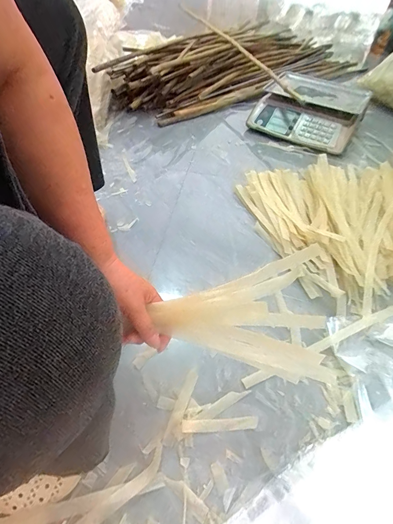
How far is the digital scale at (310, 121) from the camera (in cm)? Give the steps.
Edges: (261, 98), (358, 125)
True size: about 35.4 cm
Apparent size = sqrt((358 - 261)^2 + (125 - 98)^2) = 101 px
Focal length: about 310 px
Distance from the camera = focal length * true size / apparent size = 310 * 35.4 / 101 = 108.7 cm
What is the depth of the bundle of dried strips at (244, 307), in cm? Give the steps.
Edges: (150, 316), (324, 317)
True size: about 22.4 cm
Apparent size = sqrt((324 - 150)^2 + (317 - 316)^2) = 174 px
Distance from the camera = focal length * true size / apparent size = 310 * 22.4 / 174 = 39.9 cm
